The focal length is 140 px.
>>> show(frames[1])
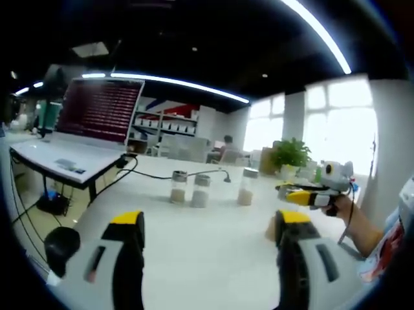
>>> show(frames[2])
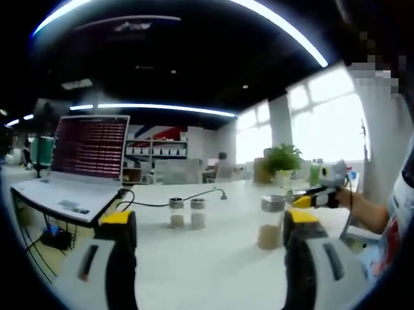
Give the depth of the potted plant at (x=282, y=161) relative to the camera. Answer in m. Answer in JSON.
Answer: {"value_m": 1.02}
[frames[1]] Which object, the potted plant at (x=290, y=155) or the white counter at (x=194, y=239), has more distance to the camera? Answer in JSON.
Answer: {"value": "potted plant"}
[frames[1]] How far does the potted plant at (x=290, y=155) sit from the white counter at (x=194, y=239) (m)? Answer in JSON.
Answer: {"value_m": 1.04}
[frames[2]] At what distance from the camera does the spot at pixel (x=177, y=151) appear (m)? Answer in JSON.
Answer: {"value_m": 5.18}
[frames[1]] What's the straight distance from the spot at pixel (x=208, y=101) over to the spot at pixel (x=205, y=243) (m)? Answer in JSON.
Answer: {"value_m": 5.78}
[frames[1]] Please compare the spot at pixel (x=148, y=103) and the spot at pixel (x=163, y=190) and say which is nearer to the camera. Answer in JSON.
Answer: {"value": "spot at pixel (x=163, y=190)"}
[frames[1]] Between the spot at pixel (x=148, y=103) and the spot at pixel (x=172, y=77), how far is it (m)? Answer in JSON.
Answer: {"value_m": 1.92}
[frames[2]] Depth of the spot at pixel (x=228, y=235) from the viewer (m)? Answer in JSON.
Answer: {"value_m": 0.32}
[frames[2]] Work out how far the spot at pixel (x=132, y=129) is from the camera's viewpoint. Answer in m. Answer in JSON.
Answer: {"value_m": 4.81}
